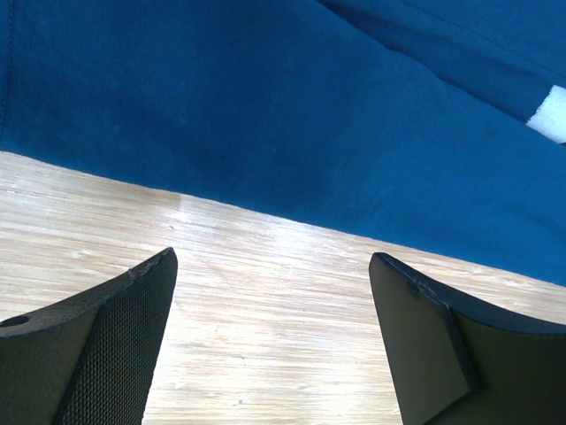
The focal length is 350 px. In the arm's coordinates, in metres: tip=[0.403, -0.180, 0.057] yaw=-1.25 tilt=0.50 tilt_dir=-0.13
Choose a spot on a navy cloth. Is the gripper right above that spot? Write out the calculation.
Navy cloth: at (281, 108)
Spot straight below the gripper: (258, 216)
Offset right in the picture ≈ 0.012 m
Offset up in the picture ≈ 0.056 m
Picture right, in the arm's axes = (cos(yaw), sin(yaw)) = (cos(-1.25), sin(-1.25)) = (0.315, -0.949)
Picture up, in the arm's axes = (-sin(yaw), cos(yaw)) = (0.949, 0.315)
Move = offset right × picture right + offset up × picture up = 0.012 × (0.315, -0.949) + 0.056 × (0.949, 0.315) = (0.057, 0.006) m
Target = tip + move = (0.403, -0.180) + (0.057, 0.006) = (0.460, -0.174) m
Length of the move = √(0.057² + 0.006²) = 0.057 m
Lined up (within 0.02 m)? 0.057 ≥ 0.02, so no
